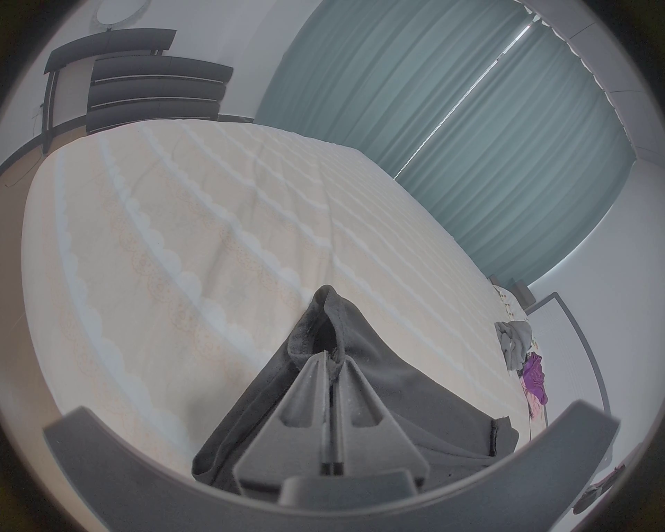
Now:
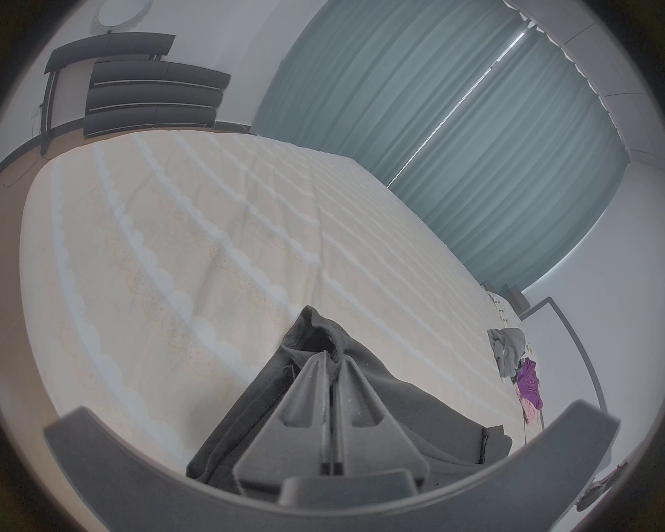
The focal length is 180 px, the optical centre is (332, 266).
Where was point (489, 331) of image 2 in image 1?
[497, 324]
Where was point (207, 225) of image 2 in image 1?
[216, 208]
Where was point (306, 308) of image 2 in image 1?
[320, 289]
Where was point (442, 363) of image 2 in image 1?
[452, 352]
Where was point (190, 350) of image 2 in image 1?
[198, 333]
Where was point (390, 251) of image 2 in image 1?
[399, 240]
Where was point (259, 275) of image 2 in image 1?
[270, 257]
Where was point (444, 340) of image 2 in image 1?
[454, 329]
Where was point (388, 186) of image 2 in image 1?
[394, 178]
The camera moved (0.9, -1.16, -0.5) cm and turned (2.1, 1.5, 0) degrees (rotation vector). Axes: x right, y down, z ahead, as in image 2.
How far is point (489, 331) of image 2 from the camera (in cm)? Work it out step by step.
Same point in image 1: (497, 324)
Lens distortion: too large to triangulate
Depth: about 54.4 cm
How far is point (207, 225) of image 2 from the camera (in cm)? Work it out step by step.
Same point in image 1: (216, 208)
Lens distortion: too large to triangulate
Depth: about 17.9 cm
